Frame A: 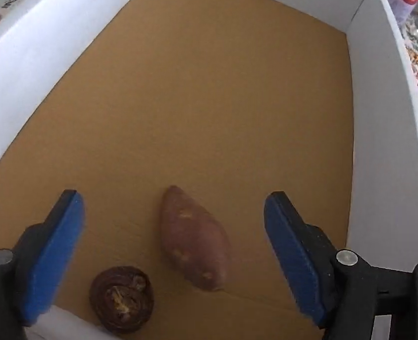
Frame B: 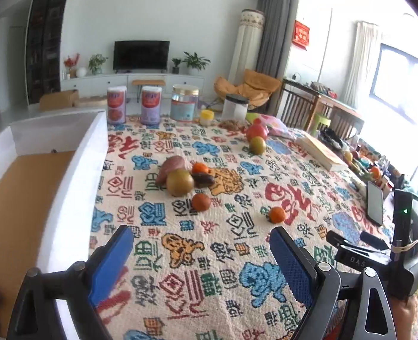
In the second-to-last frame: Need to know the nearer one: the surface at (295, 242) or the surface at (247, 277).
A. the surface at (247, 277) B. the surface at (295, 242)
B
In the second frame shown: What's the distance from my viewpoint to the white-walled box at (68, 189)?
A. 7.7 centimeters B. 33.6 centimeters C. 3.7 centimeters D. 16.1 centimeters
D
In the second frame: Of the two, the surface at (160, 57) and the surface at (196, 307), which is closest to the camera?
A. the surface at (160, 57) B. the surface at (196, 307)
B
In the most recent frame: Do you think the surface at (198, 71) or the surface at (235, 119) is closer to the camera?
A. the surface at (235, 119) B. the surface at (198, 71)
A
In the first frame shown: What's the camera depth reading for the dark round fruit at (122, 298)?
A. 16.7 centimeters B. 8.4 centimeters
A
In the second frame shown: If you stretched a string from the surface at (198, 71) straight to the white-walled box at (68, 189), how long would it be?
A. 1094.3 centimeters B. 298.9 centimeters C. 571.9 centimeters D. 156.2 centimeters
B
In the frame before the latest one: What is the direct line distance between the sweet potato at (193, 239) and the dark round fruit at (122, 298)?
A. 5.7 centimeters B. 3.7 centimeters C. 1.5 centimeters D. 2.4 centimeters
A
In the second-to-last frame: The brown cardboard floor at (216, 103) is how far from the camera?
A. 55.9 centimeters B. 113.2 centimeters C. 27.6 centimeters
C
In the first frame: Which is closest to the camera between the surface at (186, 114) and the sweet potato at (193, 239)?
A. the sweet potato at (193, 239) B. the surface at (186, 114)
A
